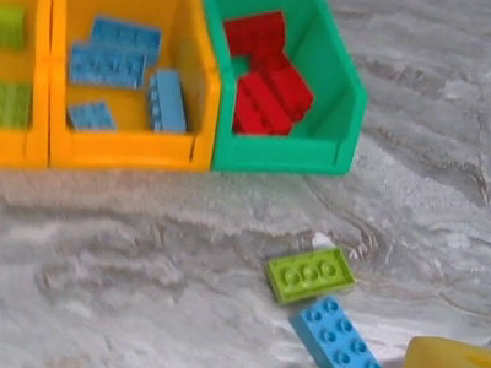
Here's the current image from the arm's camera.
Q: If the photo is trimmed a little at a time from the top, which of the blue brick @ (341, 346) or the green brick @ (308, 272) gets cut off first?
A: the green brick
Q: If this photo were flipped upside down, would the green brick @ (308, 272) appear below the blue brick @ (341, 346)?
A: yes
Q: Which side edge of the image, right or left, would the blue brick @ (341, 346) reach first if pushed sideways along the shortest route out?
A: right
